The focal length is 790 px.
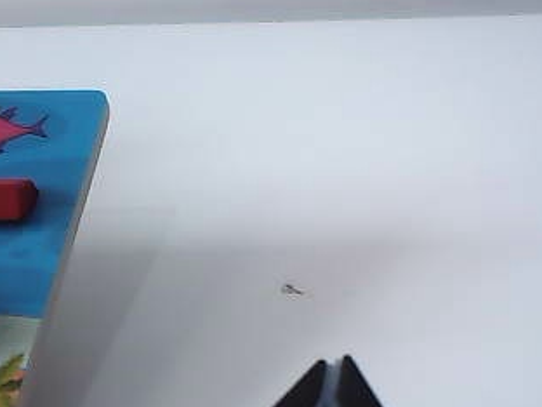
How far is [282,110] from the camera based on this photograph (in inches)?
16.79

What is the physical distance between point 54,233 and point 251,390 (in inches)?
3.08

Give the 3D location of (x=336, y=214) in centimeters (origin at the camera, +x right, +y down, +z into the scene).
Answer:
(2.7, 0.5, 33.4)

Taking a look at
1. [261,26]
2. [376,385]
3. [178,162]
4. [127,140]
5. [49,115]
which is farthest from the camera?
[261,26]

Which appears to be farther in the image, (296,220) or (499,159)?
(499,159)

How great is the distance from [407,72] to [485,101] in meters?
0.06

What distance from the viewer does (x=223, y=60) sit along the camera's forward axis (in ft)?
1.63

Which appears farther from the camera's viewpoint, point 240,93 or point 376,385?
point 240,93

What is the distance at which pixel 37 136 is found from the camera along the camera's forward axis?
287 mm

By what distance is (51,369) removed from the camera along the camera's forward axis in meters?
0.27

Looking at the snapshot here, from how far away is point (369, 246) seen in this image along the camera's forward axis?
0.31 metres

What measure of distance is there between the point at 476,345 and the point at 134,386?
113 mm

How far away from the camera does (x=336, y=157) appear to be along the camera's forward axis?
377 millimetres

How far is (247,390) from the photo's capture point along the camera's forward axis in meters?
0.25

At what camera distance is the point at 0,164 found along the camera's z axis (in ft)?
0.92

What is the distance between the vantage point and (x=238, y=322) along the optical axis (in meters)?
0.28

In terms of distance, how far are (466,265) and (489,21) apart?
0.27 meters

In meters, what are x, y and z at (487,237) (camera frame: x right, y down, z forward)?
(0.086, 0.013, 0.308)

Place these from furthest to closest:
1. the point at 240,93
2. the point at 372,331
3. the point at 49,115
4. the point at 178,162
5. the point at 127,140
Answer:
the point at 240,93, the point at 127,140, the point at 178,162, the point at 49,115, the point at 372,331

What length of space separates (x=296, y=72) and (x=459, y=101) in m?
0.10

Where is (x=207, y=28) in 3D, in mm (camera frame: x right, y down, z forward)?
(-41, -117, 548)

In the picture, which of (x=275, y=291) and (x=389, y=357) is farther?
(x=275, y=291)

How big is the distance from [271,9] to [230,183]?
244 mm
